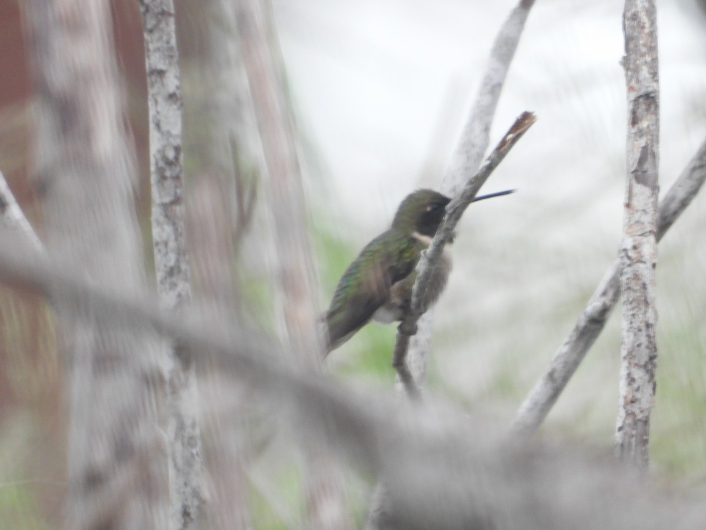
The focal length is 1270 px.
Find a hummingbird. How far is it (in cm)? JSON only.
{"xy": [390, 268], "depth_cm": 39.0}
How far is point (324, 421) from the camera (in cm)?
16.9
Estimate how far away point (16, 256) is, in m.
0.168
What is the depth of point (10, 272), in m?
0.168
